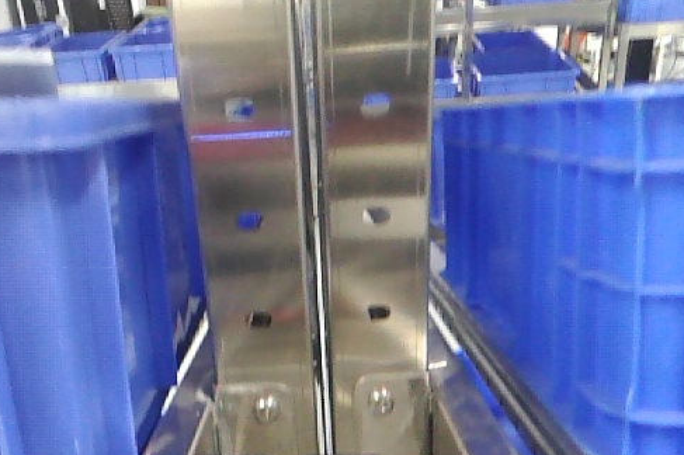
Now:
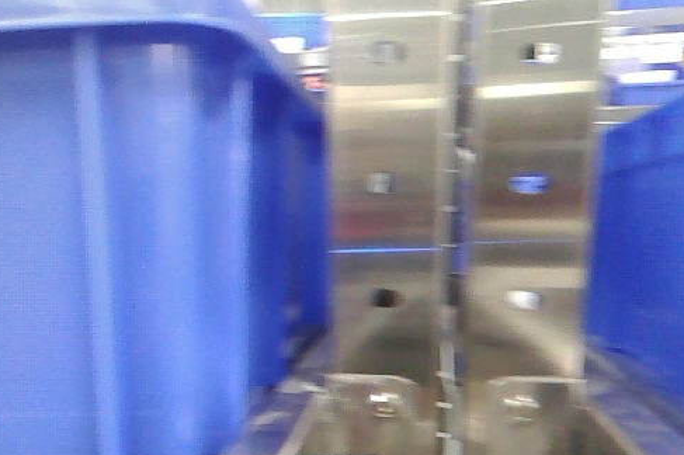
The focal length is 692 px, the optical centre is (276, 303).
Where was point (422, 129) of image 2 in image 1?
[279, 173]
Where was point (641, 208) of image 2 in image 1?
[492, 183]
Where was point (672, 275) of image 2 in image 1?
[514, 253]
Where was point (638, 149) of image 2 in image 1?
[489, 129]
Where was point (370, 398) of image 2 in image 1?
[257, 404]
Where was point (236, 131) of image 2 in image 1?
[104, 207]
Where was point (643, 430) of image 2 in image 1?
[474, 423]
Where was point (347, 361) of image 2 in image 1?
[231, 372]
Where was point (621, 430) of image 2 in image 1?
[457, 423]
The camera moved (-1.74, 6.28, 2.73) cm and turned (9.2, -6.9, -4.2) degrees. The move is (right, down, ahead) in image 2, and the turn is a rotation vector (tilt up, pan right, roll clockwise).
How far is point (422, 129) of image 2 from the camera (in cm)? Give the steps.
In image 1: (279, 173)
Lens distortion: small
Without the rotation = (279, 173) rotated by (-9.2, 6.9, 4.2) degrees = (368, 289)
Disparity in y = 289 - 129 = 160 px
Pixels from centre = 289 - 303 = -14 px
Depth = (focal length * move down - pixels from centre * move ahead) / disparity = (692 * 6.28 - (-14) * 2.73) / 160 = (4345.76 - (-38.22)) / 160 = 4383.98 / 160 = 27.4 cm
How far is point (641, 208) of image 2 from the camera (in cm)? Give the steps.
In image 1: (492, 183)
Lens distortion: small
Without the rotation = (492, 183) rotated by (-9.2, 6.9, 4.2) degrees = (588, 312)
Disparity in y = 312 - 208 = 104 px
Pixels from centre = 312 - 303 = 9 px
Depth = (focal length * move down - pixels from centre * move ahead) / disparity = (692 * 6.28 - 9 * 2.73) / 104 = (4345.76 - 24.57) / 104 = 4321.19 / 104 = 41.5 cm
